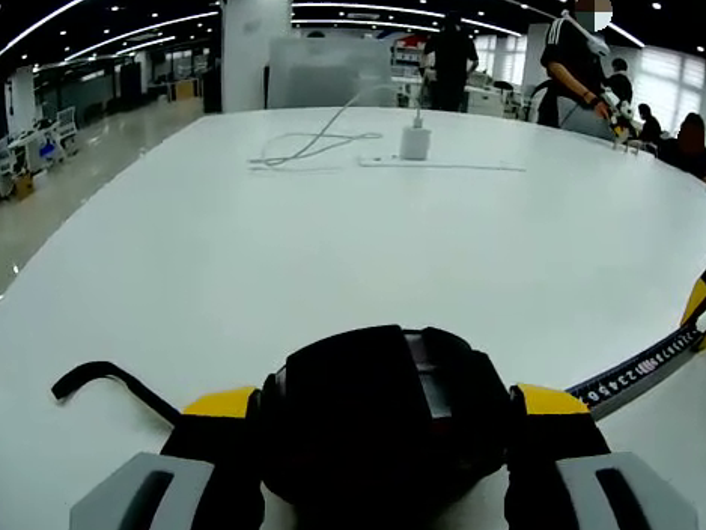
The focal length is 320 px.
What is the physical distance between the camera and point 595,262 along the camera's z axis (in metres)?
0.257

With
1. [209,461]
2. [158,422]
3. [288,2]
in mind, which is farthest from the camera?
[288,2]

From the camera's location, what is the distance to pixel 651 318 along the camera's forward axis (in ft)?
0.609

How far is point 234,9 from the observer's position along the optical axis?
3079 mm

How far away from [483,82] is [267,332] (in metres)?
5.267

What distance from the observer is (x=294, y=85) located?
0.956 metres

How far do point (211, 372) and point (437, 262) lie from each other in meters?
0.190

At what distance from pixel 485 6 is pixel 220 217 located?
6436 mm

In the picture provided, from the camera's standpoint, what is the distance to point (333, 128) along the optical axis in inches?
25.88

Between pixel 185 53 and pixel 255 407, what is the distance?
5776 mm

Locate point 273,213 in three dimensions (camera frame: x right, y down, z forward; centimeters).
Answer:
(-8.5, -5.4, 32.8)

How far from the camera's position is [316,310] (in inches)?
8.38

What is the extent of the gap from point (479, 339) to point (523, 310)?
4.9 centimetres

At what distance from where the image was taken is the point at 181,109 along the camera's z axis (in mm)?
4047

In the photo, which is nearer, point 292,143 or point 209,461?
point 209,461

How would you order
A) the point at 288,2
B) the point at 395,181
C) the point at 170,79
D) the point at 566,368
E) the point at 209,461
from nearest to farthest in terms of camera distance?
1. the point at 209,461
2. the point at 566,368
3. the point at 395,181
4. the point at 288,2
5. the point at 170,79

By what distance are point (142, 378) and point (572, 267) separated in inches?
14.12

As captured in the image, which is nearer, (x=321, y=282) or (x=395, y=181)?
(x=321, y=282)

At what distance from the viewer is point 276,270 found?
249 millimetres

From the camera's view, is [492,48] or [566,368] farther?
[492,48]

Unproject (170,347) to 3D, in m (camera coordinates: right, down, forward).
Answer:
(-0.120, 0.054, 0.179)

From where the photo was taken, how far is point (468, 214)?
0.333 m

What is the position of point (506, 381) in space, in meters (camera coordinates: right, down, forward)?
(0.087, 0.070, 0.162)
